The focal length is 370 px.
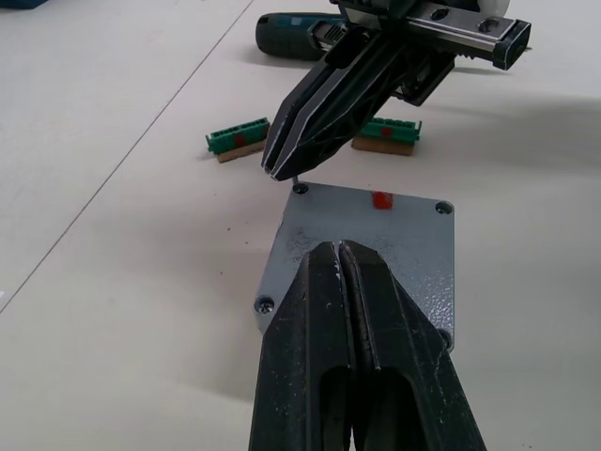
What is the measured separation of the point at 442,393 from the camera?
0.055 m

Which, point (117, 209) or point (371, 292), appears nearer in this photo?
point (371, 292)

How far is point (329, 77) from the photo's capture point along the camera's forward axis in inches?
6.17

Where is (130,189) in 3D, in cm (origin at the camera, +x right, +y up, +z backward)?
(-11.4, 2.4, -24.6)

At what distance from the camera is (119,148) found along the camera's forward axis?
27.2 centimetres

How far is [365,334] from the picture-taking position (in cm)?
6.2

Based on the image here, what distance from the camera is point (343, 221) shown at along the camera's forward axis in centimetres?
15.1

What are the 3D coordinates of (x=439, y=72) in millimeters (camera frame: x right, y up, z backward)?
(61, 67, -162)

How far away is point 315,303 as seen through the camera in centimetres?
6.7

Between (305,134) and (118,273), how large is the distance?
5.22 inches

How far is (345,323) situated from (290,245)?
0.085 m

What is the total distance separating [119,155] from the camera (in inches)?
10.55

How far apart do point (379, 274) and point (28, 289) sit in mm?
218

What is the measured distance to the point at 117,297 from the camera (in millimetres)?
194

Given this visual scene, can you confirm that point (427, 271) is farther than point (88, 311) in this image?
No

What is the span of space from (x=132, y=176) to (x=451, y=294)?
0.216 meters

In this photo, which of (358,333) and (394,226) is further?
(394,226)

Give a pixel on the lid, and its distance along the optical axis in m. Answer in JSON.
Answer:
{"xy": [398, 241], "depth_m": 0.148}
